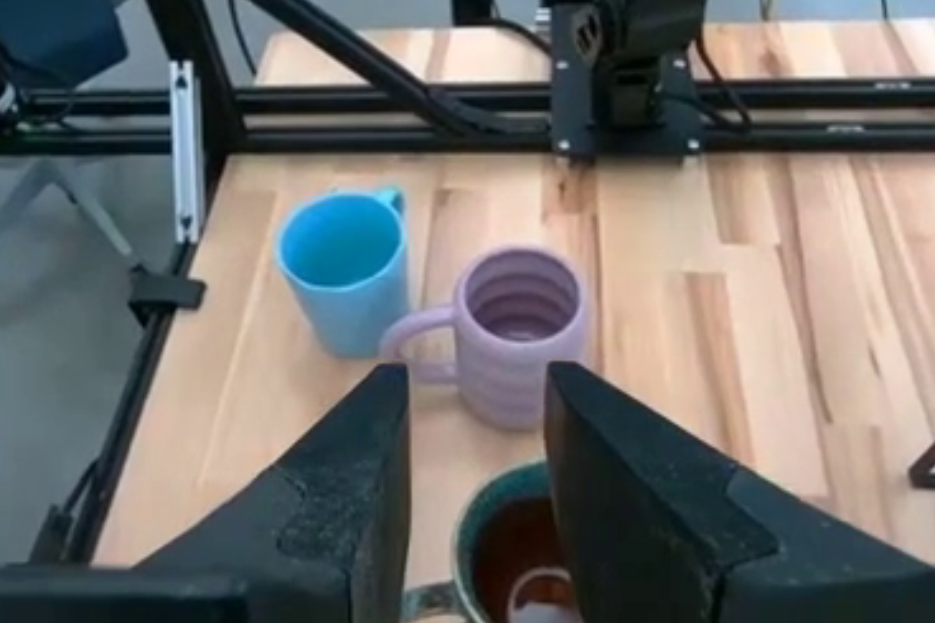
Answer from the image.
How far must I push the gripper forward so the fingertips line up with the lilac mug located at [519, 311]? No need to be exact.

41 cm.

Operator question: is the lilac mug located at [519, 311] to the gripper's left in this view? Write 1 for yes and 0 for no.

0

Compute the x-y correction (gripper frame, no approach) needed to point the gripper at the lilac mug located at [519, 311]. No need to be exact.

Right by 6 cm, down by 18 cm.

